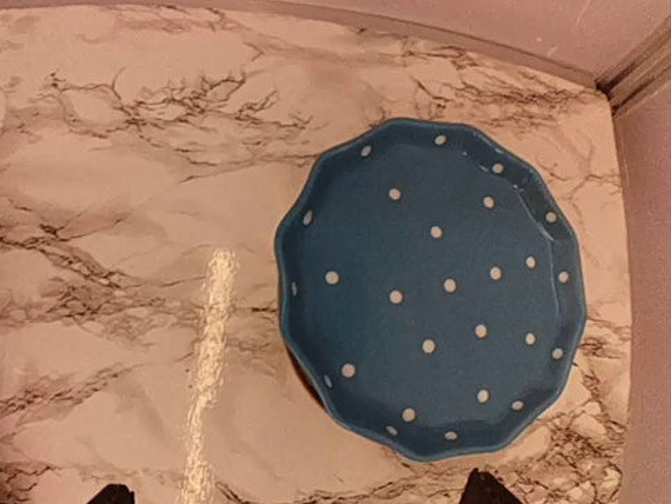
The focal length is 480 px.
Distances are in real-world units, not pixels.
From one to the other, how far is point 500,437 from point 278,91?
0.869 ft

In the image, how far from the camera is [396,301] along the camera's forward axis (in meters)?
0.264

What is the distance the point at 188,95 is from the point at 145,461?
24.1 cm

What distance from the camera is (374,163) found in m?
0.275

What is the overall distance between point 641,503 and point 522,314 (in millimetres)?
203

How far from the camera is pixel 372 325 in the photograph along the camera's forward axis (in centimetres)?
25.7

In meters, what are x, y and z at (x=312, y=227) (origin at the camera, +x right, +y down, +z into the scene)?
(-0.012, -0.013, 0.258)

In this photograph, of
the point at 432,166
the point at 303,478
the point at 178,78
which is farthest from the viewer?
the point at 178,78

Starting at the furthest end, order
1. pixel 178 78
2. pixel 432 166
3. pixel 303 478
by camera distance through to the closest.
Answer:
pixel 178 78 → pixel 432 166 → pixel 303 478

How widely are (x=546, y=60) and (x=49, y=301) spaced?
438 millimetres

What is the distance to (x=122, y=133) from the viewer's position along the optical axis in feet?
0.960

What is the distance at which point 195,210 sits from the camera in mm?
289

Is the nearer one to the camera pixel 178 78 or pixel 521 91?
pixel 178 78

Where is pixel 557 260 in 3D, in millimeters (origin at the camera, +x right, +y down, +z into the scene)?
(144, 4, 288)

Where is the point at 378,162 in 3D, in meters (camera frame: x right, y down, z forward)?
(0.026, -0.053, 0.276)

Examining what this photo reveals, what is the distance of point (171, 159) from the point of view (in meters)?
0.294

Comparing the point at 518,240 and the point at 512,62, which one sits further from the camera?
the point at 512,62

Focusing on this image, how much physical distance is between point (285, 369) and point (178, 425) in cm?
7.2

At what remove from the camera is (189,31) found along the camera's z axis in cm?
32.1

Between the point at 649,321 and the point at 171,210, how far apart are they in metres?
0.373

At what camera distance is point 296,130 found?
31.4 cm

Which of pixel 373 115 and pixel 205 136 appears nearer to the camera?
pixel 205 136

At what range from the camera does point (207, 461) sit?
9.99 inches
